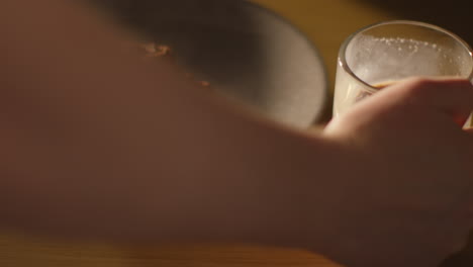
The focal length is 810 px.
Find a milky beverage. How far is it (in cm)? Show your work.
Position in the image: (390, 66)
Edge pixels: (337, 79), (453, 52)
Apparent size = √((453 - 337)² + (79 - 52)²) = 119 px
Real size ≈ 7.2 cm
Depth = focal length · real size / apparent size = 810 · 7.2 / 119 = 49.0 cm
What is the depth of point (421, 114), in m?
0.383
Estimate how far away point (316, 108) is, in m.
0.486
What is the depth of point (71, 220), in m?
0.317
